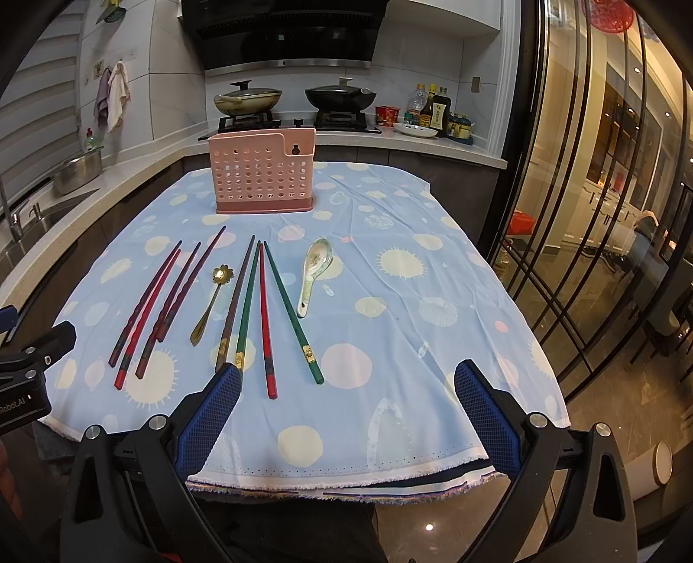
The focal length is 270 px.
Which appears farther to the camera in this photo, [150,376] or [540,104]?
[540,104]

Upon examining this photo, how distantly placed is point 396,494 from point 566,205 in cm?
105.0

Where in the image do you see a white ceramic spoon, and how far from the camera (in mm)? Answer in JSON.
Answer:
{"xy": [314, 271], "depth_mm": 336}

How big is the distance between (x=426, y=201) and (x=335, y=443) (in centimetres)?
52.7

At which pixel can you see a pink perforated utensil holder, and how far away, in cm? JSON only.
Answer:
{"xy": [262, 172], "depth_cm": 40.9}

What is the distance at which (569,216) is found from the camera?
2.383ft

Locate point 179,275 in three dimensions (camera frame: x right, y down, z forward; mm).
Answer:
(-228, -21, 310)

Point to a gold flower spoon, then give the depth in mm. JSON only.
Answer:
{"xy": [211, 299], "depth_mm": 286}

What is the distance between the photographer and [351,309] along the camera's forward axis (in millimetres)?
293

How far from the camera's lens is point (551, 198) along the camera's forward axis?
77.5cm

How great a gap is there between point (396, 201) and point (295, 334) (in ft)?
1.281

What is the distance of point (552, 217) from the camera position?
0.748 m

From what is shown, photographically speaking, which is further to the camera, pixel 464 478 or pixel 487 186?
pixel 487 186

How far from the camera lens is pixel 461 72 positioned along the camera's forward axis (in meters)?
1.064

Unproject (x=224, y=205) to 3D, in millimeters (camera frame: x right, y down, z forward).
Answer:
(-230, -160, 444)

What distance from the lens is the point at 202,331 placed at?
24.8 cm

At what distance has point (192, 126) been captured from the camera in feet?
3.299

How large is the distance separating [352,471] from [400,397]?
0.076 m

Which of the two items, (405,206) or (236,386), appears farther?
(405,206)

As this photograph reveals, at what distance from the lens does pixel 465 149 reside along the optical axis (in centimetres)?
93.9
